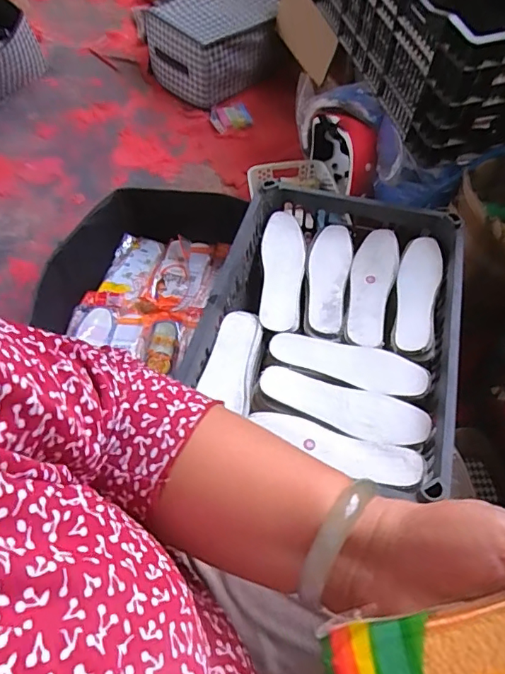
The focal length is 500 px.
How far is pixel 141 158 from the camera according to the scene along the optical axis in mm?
1356

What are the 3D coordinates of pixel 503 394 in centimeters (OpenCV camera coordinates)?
(41.1, 9.3, 79.9)

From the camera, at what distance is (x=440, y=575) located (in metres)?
0.23

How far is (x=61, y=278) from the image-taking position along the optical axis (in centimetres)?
96.2

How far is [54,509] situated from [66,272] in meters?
0.85

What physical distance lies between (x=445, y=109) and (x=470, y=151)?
0.13 metres

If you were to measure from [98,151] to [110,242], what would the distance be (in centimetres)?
45.8

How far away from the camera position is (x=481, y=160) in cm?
84.4

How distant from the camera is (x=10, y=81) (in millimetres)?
1544

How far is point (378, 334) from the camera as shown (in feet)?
2.44

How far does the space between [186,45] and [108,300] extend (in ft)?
2.59

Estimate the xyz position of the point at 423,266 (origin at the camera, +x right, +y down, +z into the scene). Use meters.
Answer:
(0.281, -0.117, 0.805)

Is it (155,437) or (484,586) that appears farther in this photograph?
(155,437)

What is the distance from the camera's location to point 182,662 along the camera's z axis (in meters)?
0.21

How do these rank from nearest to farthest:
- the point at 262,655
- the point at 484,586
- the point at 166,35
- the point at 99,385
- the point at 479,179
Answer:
the point at 484,586, the point at 99,385, the point at 262,655, the point at 479,179, the point at 166,35

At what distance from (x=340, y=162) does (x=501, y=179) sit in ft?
1.36

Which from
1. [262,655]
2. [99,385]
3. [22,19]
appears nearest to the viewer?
[99,385]

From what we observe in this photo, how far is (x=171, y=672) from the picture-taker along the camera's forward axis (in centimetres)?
20.4

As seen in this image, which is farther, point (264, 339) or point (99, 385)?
point (264, 339)

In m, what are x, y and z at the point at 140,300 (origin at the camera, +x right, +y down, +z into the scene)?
(-0.218, -0.073, 0.993)

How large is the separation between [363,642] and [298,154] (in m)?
1.23

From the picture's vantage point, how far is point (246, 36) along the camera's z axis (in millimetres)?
1329
